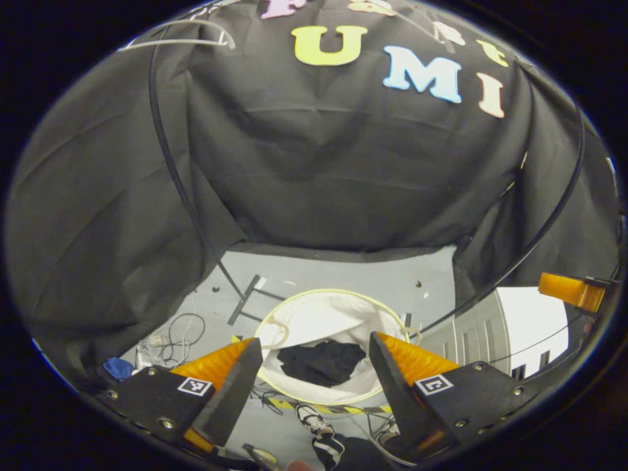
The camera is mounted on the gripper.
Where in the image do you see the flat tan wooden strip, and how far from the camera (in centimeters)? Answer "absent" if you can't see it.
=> absent
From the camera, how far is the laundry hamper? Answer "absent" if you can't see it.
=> 65.8 cm
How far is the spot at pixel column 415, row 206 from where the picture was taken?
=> 99.4 cm
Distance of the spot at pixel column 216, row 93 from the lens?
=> 65.0 cm
